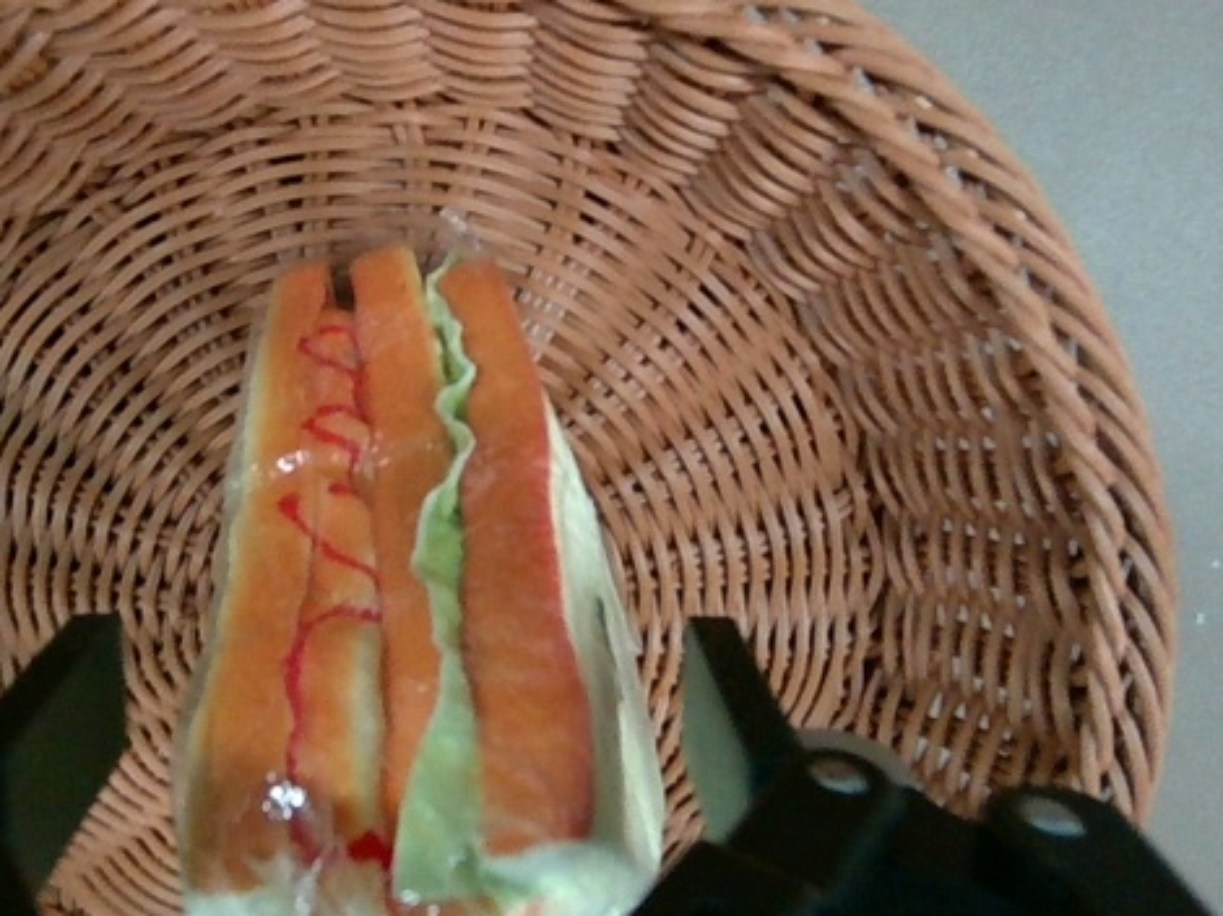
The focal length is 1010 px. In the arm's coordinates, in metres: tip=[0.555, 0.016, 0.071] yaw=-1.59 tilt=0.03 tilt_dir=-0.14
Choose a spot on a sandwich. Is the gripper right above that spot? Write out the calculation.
Sandwich: at (402, 565)
Spot straight below the gripper: (411, 641)
Error right in the image: about 0.002 m
Error up in the image: about 0.025 m
Image right, in the arm's axes = (cos(yaw), sin(yaw)) = (cos(-1.59), sin(-1.59)) = (-0.019, -1.000)
Image up, in the arm's axes = (-sin(yaw), cos(yaw)) = (1.000, -0.019)
Move = error right * image right + error up * image up = 0.002 * (-0.019, -1.000) + 0.025 * (1.000, -0.019) = (0.025, -0.002) m
Goal = tip + move = (0.555, 0.016) + (0.025, -0.002) = (0.580, 0.014) m
Distance to move = sqrt(0.025^2 + (-0.002)^2) = 0.025 m
Lined up (within 0.02 m)? 0.025 >= 0.02, so no
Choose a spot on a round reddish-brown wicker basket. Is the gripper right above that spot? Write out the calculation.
Round reddish-brown wicker basket: at (818, 331)
Spot straight below the gripper: (411, 641)
Error right in the image: about 0.082 m
Error up in the image: about 0.042 m
Image right, in the arm's axes = (cos(yaw), sin(yaw)) = (cos(-1.59), sin(-1.59)) = (-0.019, -1.000)
Image up, in the arm's axes = (-sin(yaw), cos(yaw)) = (1.000, -0.019)
Move = error right * image right + error up * image up = 0.082 * (-0.019, -1.000) + 0.042 * (1.000, -0.019) = (0.040, -0.083) m
Goal = tip + move = (0.555, 0.016) + (0.040, -0.083) = (0.595, -0.067) m
Distance to move = sqrt(0.040^2 + (-0.083)^2) = 0.092 m
Lined up (within 0.02 m)? 0.092 >= 0.02, so no
